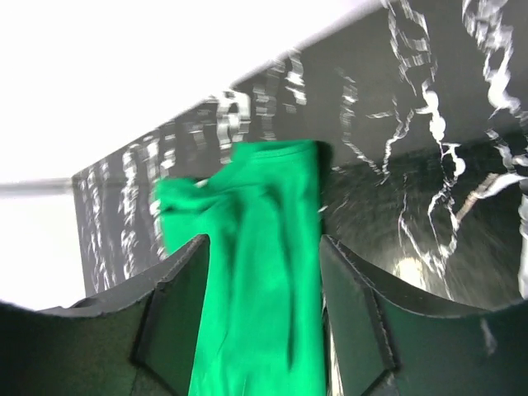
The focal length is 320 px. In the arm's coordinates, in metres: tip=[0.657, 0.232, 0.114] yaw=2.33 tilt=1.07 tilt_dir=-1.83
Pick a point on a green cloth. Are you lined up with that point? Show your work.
Green cloth: pixel (259, 346)
Going straight down, the gripper lands at: (369, 225)
Gap right in the picture ≈ -0.092 m
Gap up in the picture ≈ -0.109 m
Picture right, in the arm's axes = (cos(yaw), sin(yaw)) = (cos(2.33), sin(2.33)) = (-0.688, 0.725)
Picture up, in the arm's axes = (-sin(yaw), cos(yaw)) = (-0.725, -0.688)
Move = gap right × picture right + gap up × picture up = -0.092 × (-0.688, 0.725) + (-0.109) × (-0.725, -0.688) = (0.142, 0.008) m
Goal = tip + move = (0.657, 0.232) + (0.142, 0.008) = (0.799, 0.240) m
Distance to move = √(0.142² + 0.008²) = 0.142 m
Lined up (within 0.02 m)? 0.142 ≥ 0.02, so no
